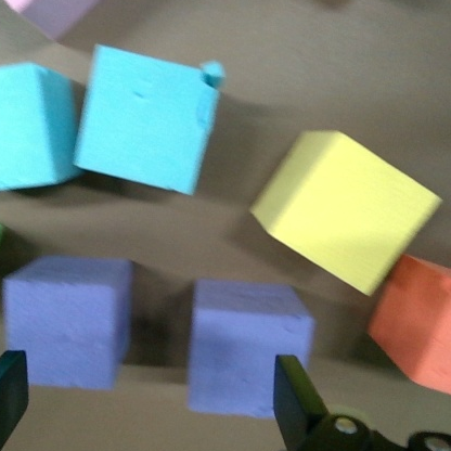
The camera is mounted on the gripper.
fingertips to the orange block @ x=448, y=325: 15.9 centimetres.
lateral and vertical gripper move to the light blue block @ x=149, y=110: Left 0.4 centimetres; up 11.0 centimetres.
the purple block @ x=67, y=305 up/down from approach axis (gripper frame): Up 1.1 centimetres.
